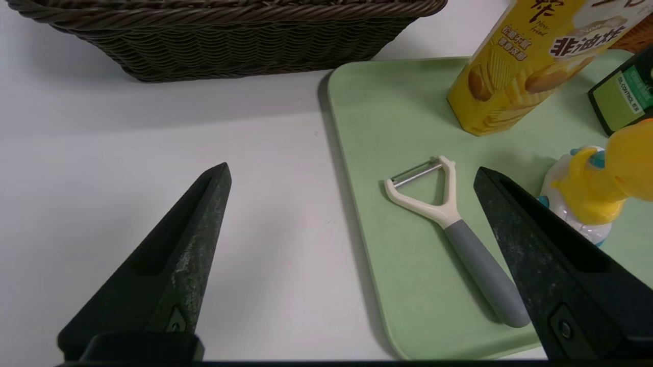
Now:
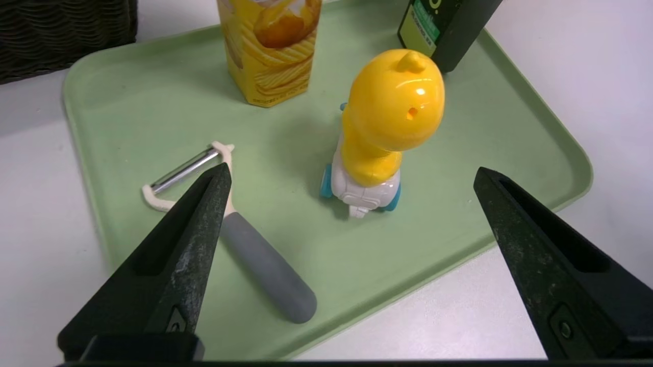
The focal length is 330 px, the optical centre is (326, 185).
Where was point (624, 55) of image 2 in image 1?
out of view
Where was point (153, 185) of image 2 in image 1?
[392, 180]
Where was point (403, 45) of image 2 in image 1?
[593, 104]
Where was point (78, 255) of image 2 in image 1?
[330, 224]
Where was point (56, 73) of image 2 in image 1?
[313, 73]
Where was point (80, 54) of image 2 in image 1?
[339, 62]
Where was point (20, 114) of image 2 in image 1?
[287, 101]
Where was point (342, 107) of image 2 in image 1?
[541, 149]
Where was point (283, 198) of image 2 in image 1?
hidden
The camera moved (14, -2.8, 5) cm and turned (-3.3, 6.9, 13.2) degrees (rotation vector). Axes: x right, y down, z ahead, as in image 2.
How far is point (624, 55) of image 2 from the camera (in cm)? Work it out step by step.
Match in image 1: out of view, so can't triangulate
Depth by eye: about 37.5 cm
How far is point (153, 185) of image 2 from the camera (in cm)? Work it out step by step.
Match in image 1: (392, 180)
Lens distortion: small
Without the rotation = (392, 180) rotated by (3.3, -6.9, -13.2) degrees = (347, 151)
Shift in x = 347 - 153 = 194 px
Pixels from centre = 347 - 326 = 21 px
Depth = (focal length * move right - pixels from centre * move ahead) / shift = (330 * 14 - 21 * 5) / 194 = (4620 - 105) / 194 = 4515 / 194 = 23.3 cm
